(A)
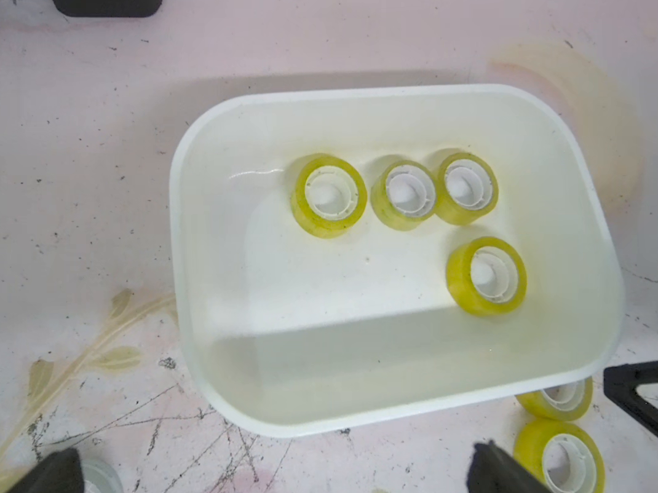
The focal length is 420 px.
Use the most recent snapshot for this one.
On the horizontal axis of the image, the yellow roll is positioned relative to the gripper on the right.
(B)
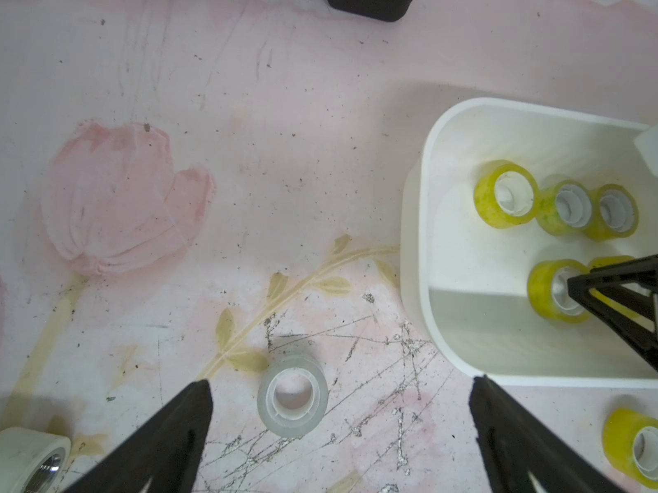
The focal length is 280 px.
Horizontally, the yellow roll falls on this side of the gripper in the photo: right
